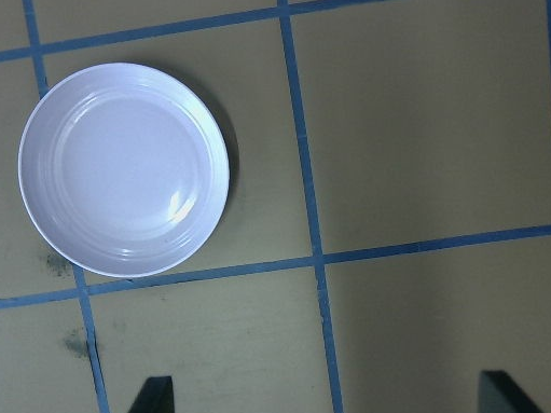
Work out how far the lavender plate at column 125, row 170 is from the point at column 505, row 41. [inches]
15 inches
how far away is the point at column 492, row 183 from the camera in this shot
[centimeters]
47 centimeters
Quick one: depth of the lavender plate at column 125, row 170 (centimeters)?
49 centimeters
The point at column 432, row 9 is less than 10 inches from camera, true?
no
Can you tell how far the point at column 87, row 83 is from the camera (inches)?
18 inches
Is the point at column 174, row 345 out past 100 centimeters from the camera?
no
